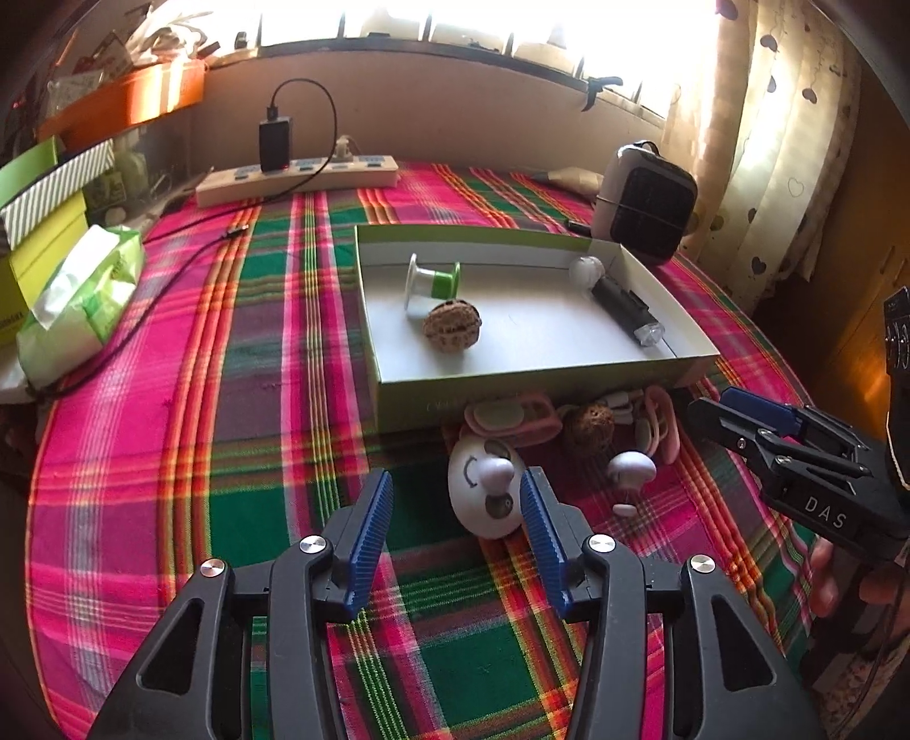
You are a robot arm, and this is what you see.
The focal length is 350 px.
breadth of the walnut located at (453, 325) ... 0.03 m.
proximity winner the power strip vs the walnut located at (453, 325) ... The walnut.
direct distance the power strip located at (371, 171)–the walnut located at (453, 325) ... 0.29 m.
